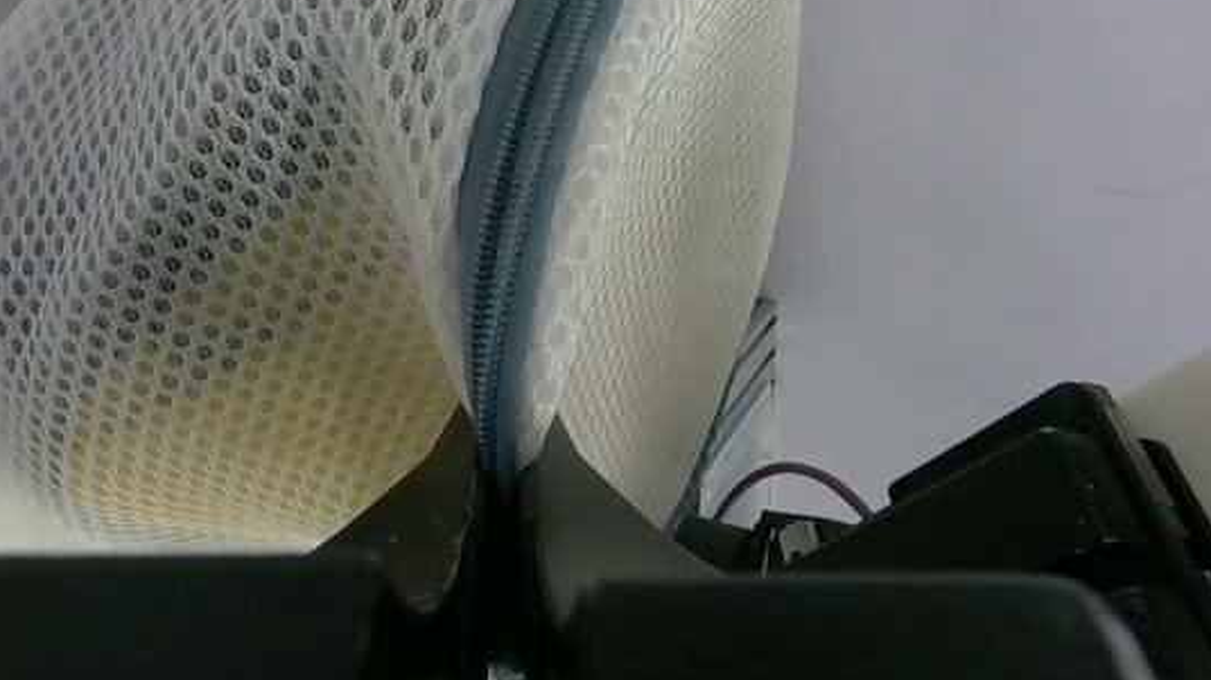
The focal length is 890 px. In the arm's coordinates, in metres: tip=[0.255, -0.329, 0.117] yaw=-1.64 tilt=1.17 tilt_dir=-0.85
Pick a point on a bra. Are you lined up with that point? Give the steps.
Bra: pixel (227, 403)
Going straight down, the gripper lands at: (102, 336)
Offset right in the image ≈ -0.028 m, ignoring height (the point only appears right of the landing spot because of the viewpoint)
Offset up in the image ≈ 0.002 m
Image right, in the arm's axes = (cos(yaw), sin(yaw)) = (cos(-1.64), sin(-1.64)) = (-0.069, -0.998)
Image up, in the arm's axes = (-sin(yaw), cos(yaw)) = (0.998, -0.069)
Move = offset right · image right + offset up · image up = -0.028 · (-0.069, -0.998) + 0.002 · (0.998, -0.069) = (0.004, 0.028) m
Goal = tip + move = (0.255, -0.329) + (0.004, 0.028) = (0.259, -0.301) m
Length of the move = √(0.004² + 0.028²) = 0.028 m
Lined up (within 0.02 m)? 0.028 ≥ 0.02, so no
